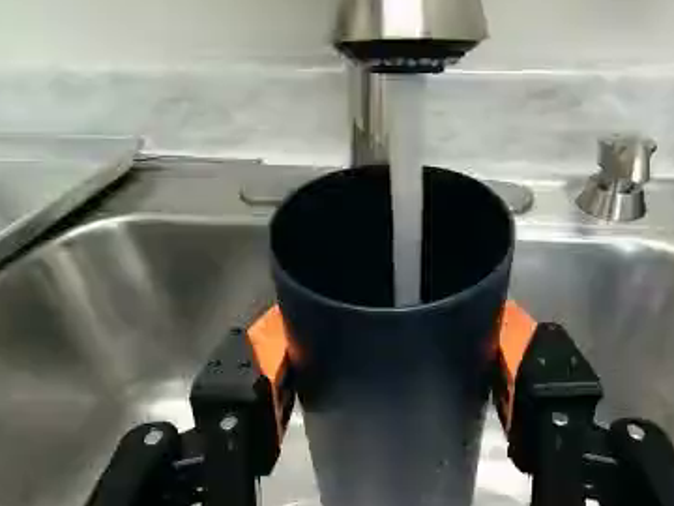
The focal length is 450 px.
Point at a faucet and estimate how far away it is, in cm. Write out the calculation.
Pixel: (611, 195)
Opposite edges: (607, 220), (623, 134)
Span in pixels = sqrt((623 - 607)^2 + (220 - 134)^2) = 87 px
Real span: about 7.0 cm
Depth = focal length * real span / span in pixels = 450 * 7.0 / 87 = 36.2 cm
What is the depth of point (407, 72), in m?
0.14
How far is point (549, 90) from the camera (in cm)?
41.7
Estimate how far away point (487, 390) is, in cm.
13.7
